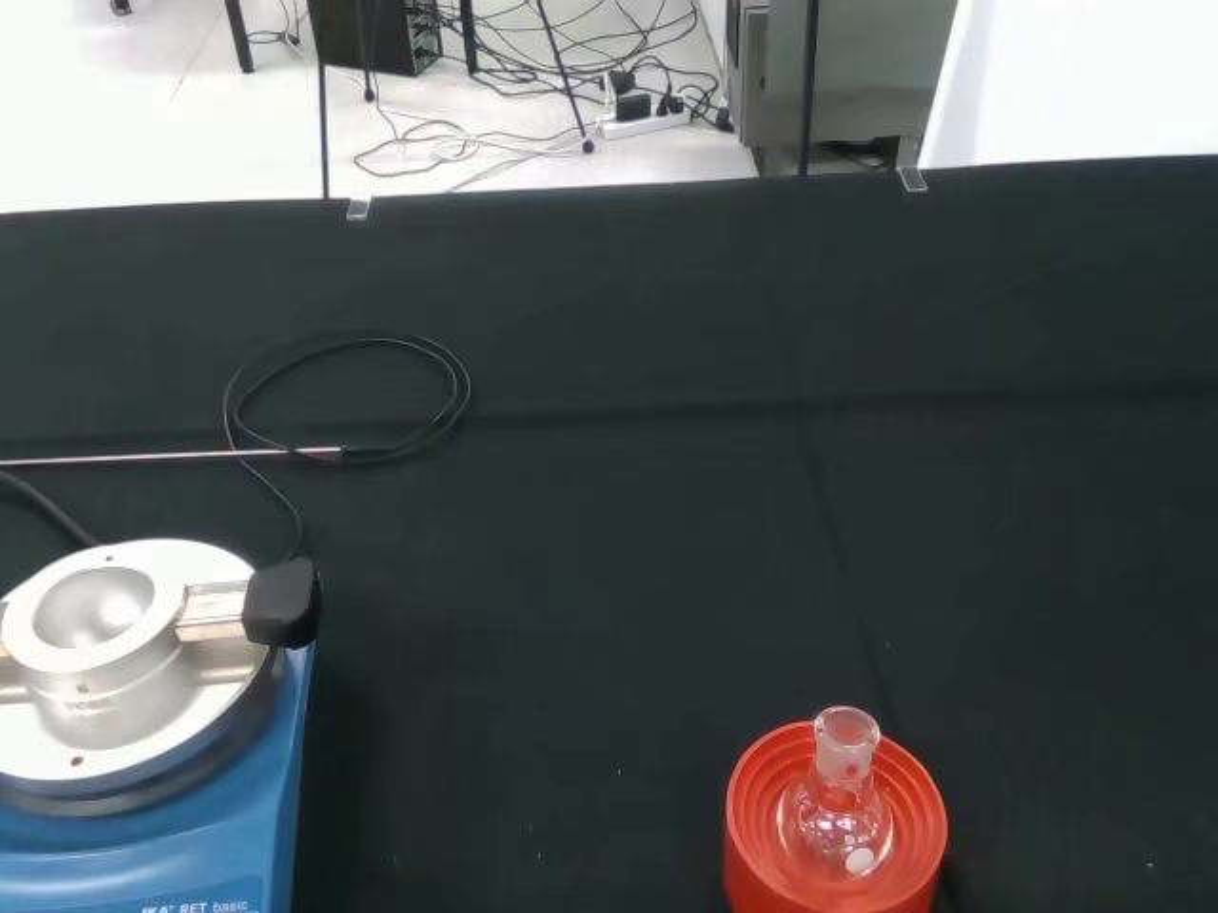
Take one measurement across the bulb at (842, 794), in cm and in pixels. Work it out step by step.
Real size: about 4.0 cm
Opposite edges: (785, 794), (878, 794)
Size in the image = 878 - 785 = 93 px
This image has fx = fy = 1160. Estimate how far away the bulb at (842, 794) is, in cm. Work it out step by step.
Depth = focal length * real size / size in the image = 1160 * 4.0 / 93 = 49.9 cm
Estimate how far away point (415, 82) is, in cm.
289.2
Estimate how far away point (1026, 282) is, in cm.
91.7
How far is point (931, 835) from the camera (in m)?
0.497
